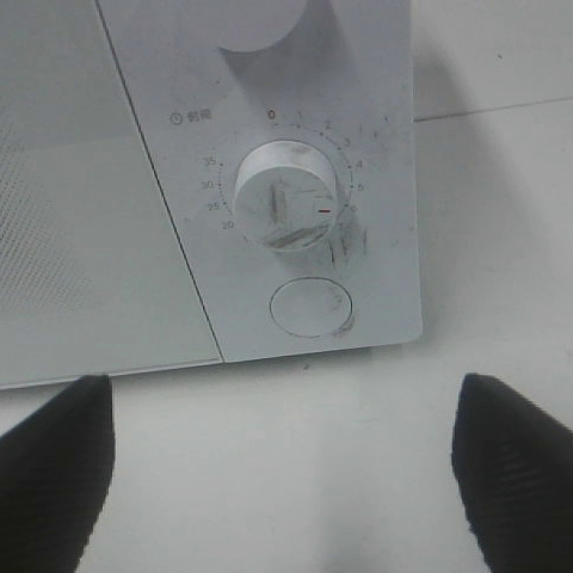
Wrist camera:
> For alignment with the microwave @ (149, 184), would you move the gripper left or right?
left
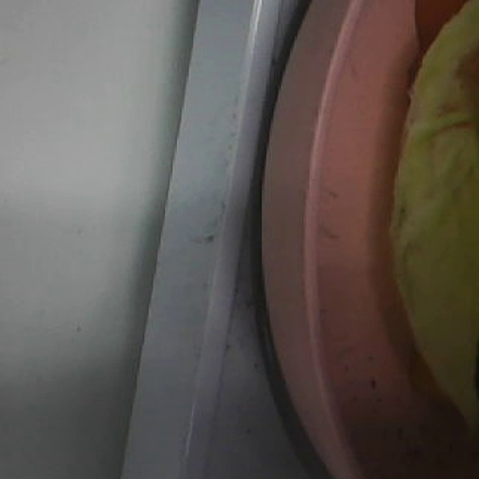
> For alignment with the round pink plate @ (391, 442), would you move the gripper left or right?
right
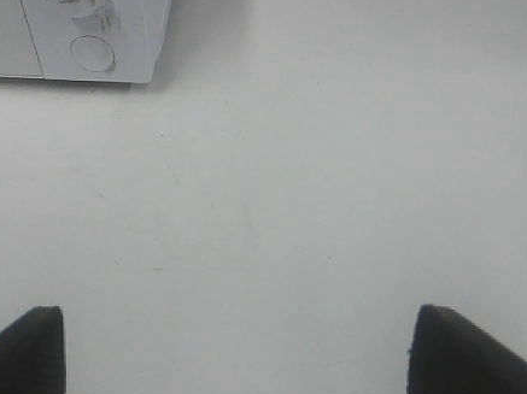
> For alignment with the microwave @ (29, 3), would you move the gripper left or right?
left
